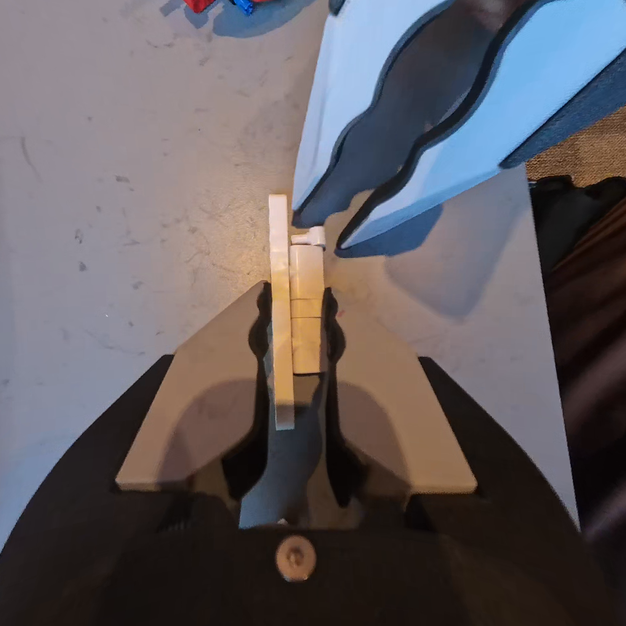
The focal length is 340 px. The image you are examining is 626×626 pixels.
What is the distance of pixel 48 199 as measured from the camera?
14.5cm

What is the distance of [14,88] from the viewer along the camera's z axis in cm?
14.7

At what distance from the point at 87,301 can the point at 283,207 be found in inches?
3.76

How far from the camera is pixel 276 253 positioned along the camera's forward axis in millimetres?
149

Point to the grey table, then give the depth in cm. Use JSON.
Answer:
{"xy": [92, 137], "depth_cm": 15.0}

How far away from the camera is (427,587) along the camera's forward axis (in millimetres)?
47

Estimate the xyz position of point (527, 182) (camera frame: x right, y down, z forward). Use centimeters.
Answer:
(10.5, -6.4, 17.4)

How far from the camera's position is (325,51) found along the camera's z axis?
0.356ft

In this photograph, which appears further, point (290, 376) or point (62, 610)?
point (290, 376)

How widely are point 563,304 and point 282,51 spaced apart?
21.4 cm

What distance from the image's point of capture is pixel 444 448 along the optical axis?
7.1cm

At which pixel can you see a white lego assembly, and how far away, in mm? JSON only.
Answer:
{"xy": [304, 267], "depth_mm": 151}

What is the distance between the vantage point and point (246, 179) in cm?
15.7

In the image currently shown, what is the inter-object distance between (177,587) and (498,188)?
0.637 feet

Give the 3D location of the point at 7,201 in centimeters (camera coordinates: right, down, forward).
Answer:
(-13.4, -4.9, 14.3)

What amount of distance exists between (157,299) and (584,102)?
16.2 cm

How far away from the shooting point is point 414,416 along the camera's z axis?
7.7 centimetres

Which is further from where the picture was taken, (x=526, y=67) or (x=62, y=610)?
(x=526, y=67)

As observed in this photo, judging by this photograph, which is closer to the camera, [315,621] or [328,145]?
[315,621]
